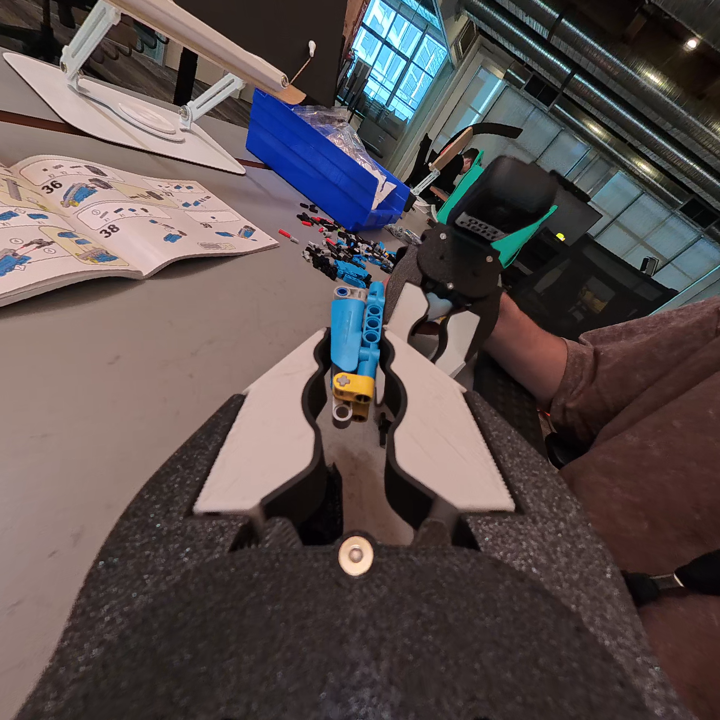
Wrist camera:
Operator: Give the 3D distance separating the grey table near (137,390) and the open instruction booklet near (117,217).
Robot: Straight line: 15.7cm.
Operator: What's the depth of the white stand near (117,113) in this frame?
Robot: About 37.6cm from the camera.
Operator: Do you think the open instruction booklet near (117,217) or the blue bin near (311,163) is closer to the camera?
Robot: The open instruction booklet is closer to the camera.
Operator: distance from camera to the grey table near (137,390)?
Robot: 16.7cm or so.
